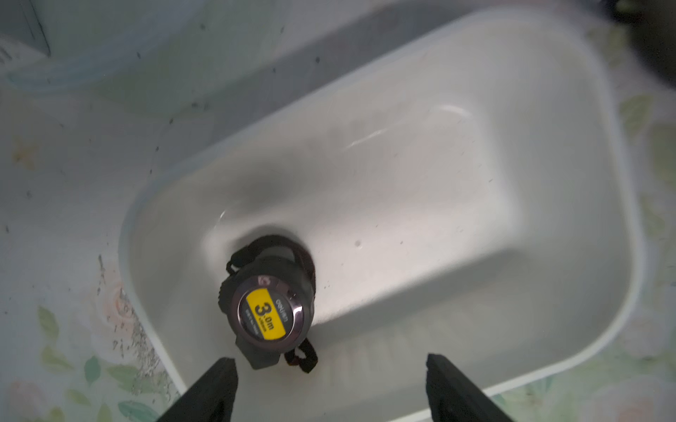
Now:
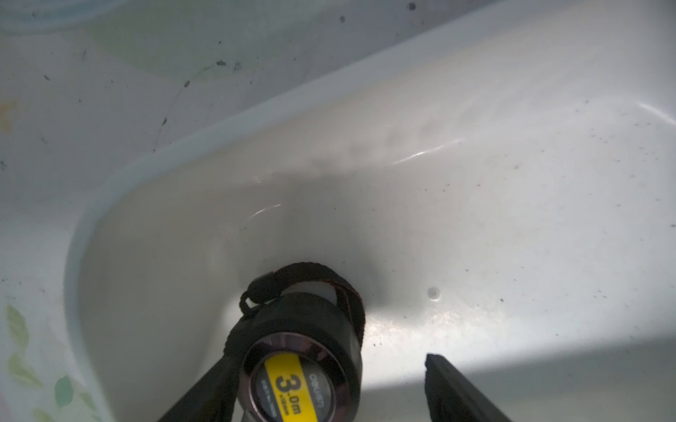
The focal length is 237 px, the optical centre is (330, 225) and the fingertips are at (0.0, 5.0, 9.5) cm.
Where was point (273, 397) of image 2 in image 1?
[254, 320]
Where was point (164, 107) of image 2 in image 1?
[155, 139]
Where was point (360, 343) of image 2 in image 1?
[313, 285]
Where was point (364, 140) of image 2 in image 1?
[302, 147]
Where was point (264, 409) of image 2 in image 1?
[249, 330]
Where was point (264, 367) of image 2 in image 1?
[246, 301]
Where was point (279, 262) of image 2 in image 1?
[251, 238]
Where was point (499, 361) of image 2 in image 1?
[406, 284]
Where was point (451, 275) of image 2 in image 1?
[367, 231]
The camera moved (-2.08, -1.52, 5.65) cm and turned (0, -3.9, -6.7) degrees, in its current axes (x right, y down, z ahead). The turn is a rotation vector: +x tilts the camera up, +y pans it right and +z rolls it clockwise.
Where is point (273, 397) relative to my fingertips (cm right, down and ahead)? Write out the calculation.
Match in image 1: (254, 320)
Lens distortion: small
Corrected for the turn = (254, 320) rotated by (0, 3.9, 6.7) degrees = (261, 310)
Disparity in y = 310 - 397 = -87 px
Pixels from centre = 310 - 225 = 85 px
Depth = (focal length * move down - pixels from centre * move ahead) / disparity = (237 * (-1.52) - 85 * 5.65) / (-87) = (-360.24 - 480.25) / (-87) = -840.49 / (-87) = 9.7 cm
Right of the camera ≈ -2.3 cm
Down from the camera ≈ 6.5 cm
Offset = (right, down, depth) - fingertips = (-2.3, 6.5, 9.7) - (0.0, 5.0, 9.5) = (-2.3, 1.5, 0.2) cm
Is that point where the fingertips would close? maybe
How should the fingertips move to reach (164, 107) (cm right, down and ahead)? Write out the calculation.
Match in image 1: (155, 139)
Lens distortion: small
Corrected for the turn = (155, 139) rotated by (0, 3.9, 6.7) degrees = (189, 125)
Disparity in x = 189 - 164 = 25 px
Pixels from centre = 189 - 330 = -141 px
Depth = (focal length * move right - pixels from centre * move ahead) / disparity = (237 * (-2.08) - (-141) * 5.65) / 25 = (-492.96 - (-796.65)) / 25 = 303.69 / 25 = 12.1 cm
Right of the camera ≈ -8.4 cm
Down from the camera ≈ -5.8 cm
Offset = (right, down, depth) - fingertips = (-8.4, -5.8, 12.1) - (0.0, 5.0, 9.5) = (-8.4, -10.8, 2.6) cm
Is that point where the fingertips would close? no
